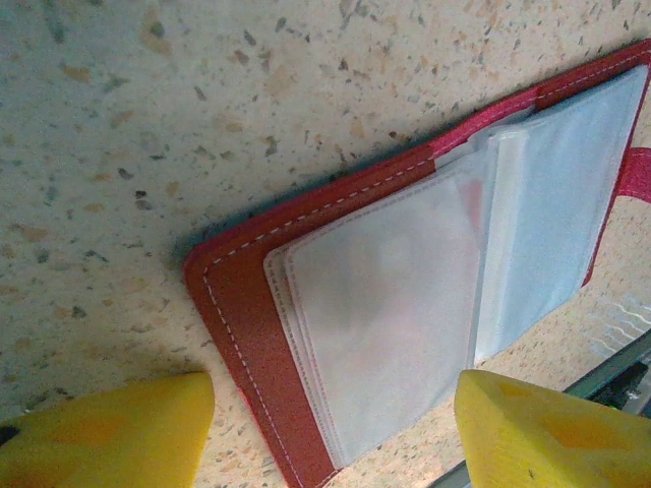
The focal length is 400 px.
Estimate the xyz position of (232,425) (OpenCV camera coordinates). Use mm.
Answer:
(-24, 48, 103)

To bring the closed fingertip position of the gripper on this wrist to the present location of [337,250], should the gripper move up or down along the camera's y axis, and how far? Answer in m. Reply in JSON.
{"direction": "up", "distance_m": 0.033}

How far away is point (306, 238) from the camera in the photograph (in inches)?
3.02

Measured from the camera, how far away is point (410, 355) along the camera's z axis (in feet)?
0.383

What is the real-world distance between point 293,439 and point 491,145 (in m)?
0.093

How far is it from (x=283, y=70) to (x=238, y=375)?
0.064m

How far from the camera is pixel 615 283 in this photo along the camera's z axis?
236mm

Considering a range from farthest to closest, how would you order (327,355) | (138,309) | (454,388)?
(454,388), (327,355), (138,309)

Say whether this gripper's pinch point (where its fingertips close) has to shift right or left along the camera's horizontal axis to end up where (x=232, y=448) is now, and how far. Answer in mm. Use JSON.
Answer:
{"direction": "left", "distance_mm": 27}

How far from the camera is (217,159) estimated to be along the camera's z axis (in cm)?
6.9

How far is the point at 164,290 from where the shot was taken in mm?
75

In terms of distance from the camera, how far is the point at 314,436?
0.370ft

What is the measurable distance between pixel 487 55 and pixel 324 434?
0.109 m

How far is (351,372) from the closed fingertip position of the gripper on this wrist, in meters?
0.014

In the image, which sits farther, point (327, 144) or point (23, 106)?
point (327, 144)

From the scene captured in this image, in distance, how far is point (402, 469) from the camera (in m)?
0.183

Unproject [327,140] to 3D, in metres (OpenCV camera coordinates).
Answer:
(0.000, -0.021, 0.079)

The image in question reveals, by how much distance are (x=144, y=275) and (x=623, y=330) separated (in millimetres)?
359

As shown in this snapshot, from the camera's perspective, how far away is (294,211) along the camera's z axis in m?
0.075

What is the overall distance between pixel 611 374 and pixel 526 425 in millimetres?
383

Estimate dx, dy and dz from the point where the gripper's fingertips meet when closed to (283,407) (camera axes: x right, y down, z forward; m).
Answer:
(-0.012, 0.007, 0.007)

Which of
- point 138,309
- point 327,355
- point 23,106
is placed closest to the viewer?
point 23,106

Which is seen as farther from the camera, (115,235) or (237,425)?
(237,425)

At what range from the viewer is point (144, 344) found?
7.8 cm

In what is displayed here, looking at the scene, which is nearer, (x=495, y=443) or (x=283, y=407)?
(x=495, y=443)

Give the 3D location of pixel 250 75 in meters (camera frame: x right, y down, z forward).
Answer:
(-0.012, -0.028, 0.065)
